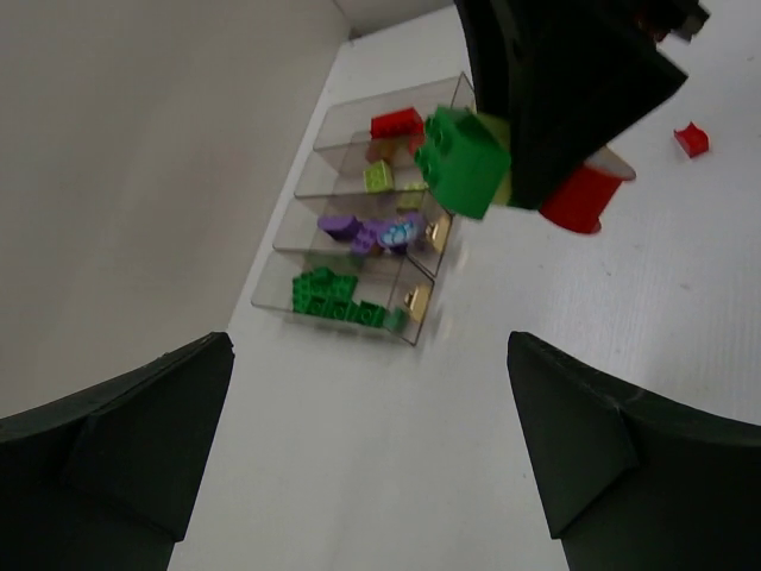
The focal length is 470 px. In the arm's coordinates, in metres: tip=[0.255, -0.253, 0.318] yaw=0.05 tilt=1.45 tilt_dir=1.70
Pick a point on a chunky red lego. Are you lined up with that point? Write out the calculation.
Chunky red lego: at (693, 139)
Going straight down, the gripper lands at: (593, 473)
Error right in the image ≈ 0.152 m
Error up in the image ≈ 0.268 m
Image right, in the arm's axes = (cos(yaw), sin(yaw)) = (cos(0.05), sin(0.05)) = (0.999, 0.050)
Image up, in the arm's axes = (-sin(yaw), cos(yaw)) = (-0.050, 0.999)
Move = error right × image right + error up × image up = 0.152 × (0.999, 0.050) + 0.268 × (-0.050, 0.999) = (0.138, 0.275) m
Target = tip + move = (0.255, -0.253) + (0.138, 0.275) = (0.393, 0.022) m
Length of the move = √(0.138² + 0.275²) = 0.308 m
Lined up (within 0.02 m)? 0.308 ≥ 0.02, so no
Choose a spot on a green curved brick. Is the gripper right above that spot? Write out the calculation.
Green curved brick: at (464, 163)
Going straight down, the gripper lands at: (593, 473)
Error right in the image ≈ 0.031 m (measured parallel to the ground, though from here the point appears left of the landing spot)
Error up in the image ≈ 0.085 m
Image right, in the arm's axes = (cos(yaw), sin(yaw)) = (cos(0.05), sin(0.05)) = (0.999, 0.050)
Image up, in the arm's axes = (-sin(yaw), cos(yaw)) = (-0.050, 0.999)
Move = error right × image right + error up × image up = 0.031 × (0.999, 0.050) + 0.085 × (-0.050, 0.999) = (0.027, 0.086) m
Target = tip + move = (0.255, -0.253) + (0.027, 0.086) = (0.282, -0.167) m
Length of the move = √(0.027² + 0.086²) = 0.090 m
Lined up (within 0.02 m)? 0.090 ≥ 0.02, so no
